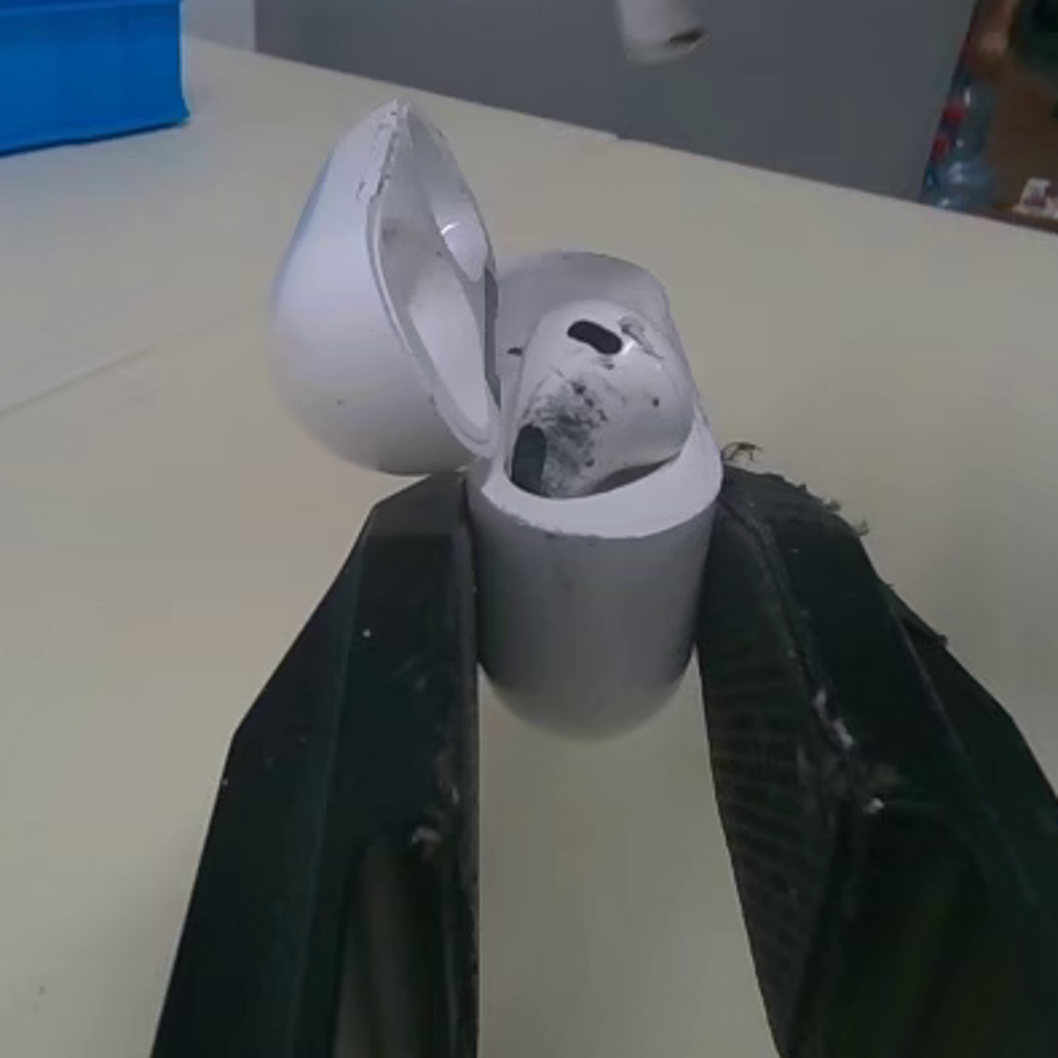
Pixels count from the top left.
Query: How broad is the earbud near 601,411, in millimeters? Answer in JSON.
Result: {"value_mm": 14}
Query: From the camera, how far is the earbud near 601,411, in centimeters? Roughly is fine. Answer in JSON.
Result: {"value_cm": 8}
